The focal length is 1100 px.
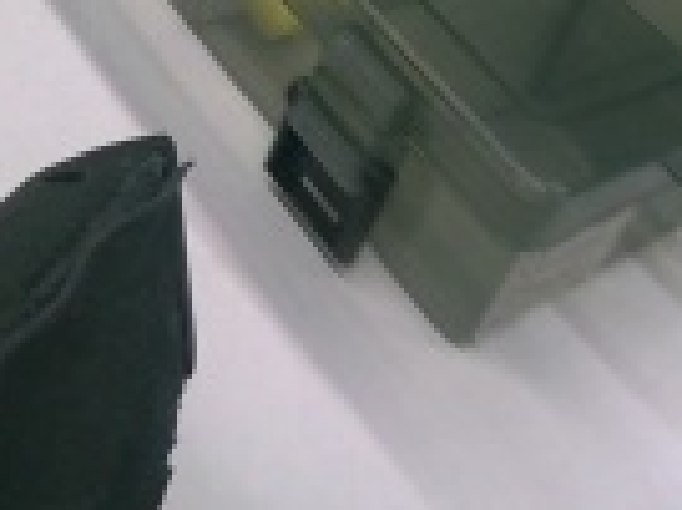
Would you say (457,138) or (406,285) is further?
(406,285)

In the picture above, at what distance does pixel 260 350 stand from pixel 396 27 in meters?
0.06

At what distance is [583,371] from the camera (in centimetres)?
21.2

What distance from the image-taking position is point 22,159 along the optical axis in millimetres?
213

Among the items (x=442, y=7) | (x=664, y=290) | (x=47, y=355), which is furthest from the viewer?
(x=664, y=290)

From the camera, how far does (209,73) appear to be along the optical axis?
23.9 cm

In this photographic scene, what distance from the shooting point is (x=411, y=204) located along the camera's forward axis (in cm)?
19.9

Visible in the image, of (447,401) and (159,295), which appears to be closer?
(159,295)

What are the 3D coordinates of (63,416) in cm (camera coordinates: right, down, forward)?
(-1.7, 1.0, 7.5)

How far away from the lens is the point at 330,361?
20.0 centimetres

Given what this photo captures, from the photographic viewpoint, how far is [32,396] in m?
0.07

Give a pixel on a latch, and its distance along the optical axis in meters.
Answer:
(325, 154), 0.198 meters

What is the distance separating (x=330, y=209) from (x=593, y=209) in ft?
0.17

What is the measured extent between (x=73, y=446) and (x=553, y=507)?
0.427ft

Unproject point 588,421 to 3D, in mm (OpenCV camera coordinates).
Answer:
(46, 31, 204)

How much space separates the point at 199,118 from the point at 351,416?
7.3 cm

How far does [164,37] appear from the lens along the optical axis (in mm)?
243

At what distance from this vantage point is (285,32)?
8.40 inches
